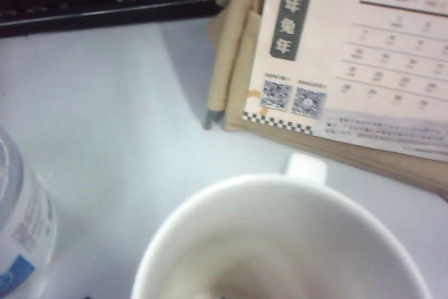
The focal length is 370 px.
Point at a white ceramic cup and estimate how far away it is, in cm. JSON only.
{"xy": [315, 277], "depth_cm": 15.0}
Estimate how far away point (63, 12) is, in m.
0.307
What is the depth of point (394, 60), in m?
0.213
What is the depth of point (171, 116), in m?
0.279
